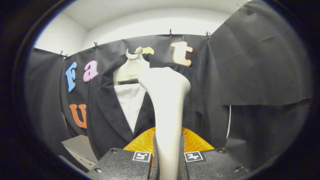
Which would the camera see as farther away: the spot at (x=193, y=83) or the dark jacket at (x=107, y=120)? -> spot at (x=193, y=83)
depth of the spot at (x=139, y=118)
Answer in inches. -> 9.6
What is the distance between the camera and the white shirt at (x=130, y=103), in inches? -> 10.7
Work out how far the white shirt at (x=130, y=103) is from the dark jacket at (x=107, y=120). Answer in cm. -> 9.6
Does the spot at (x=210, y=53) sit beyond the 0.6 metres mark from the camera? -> Yes.
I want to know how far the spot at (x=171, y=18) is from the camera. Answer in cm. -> 92.3
